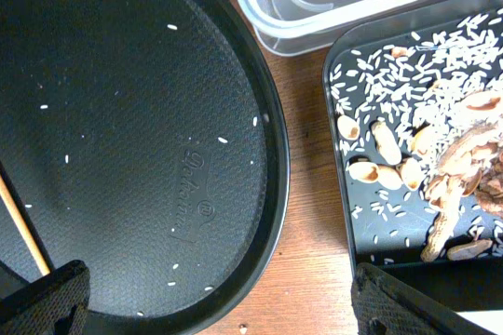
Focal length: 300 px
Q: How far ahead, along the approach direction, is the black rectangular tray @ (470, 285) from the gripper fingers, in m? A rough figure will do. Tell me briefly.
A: Close to 0.08 metres.
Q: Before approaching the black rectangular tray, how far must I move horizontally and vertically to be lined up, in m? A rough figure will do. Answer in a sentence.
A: Slide 0.17 metres right and 0.09 metres down.
